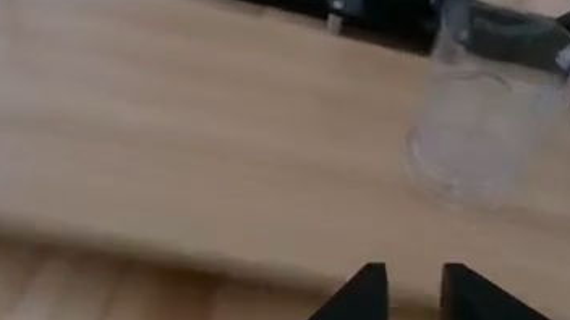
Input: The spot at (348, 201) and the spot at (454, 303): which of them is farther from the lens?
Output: spot at (348, 201)
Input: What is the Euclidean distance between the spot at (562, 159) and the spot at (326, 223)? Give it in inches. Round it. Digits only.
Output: 7
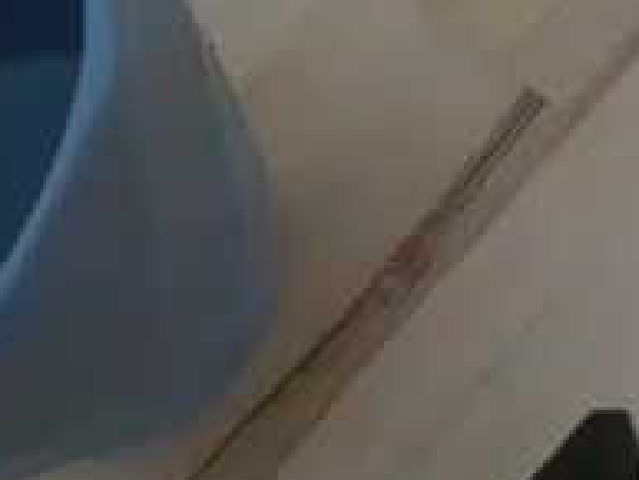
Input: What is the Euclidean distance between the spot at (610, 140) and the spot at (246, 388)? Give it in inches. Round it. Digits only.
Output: 3
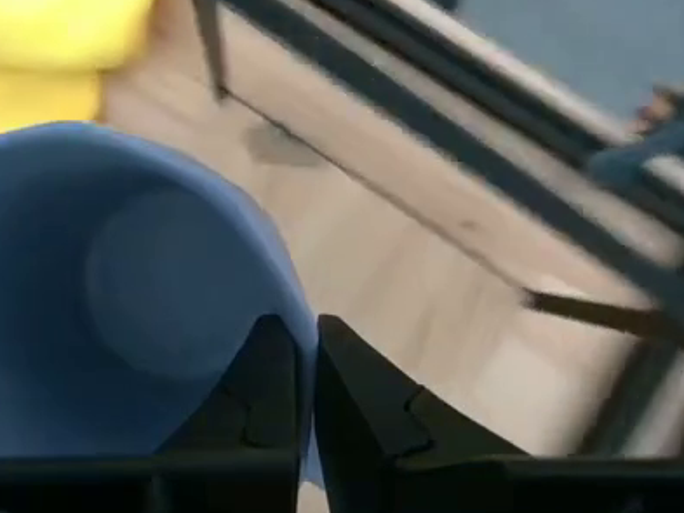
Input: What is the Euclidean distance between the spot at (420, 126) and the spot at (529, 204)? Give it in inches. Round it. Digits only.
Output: 3
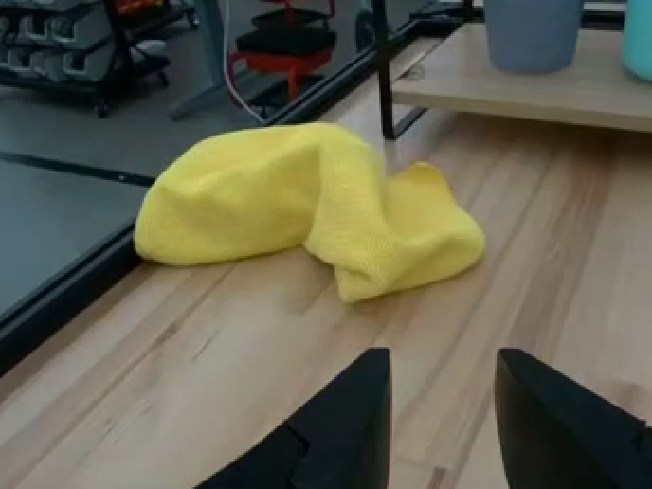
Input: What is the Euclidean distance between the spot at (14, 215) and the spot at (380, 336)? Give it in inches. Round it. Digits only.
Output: 89
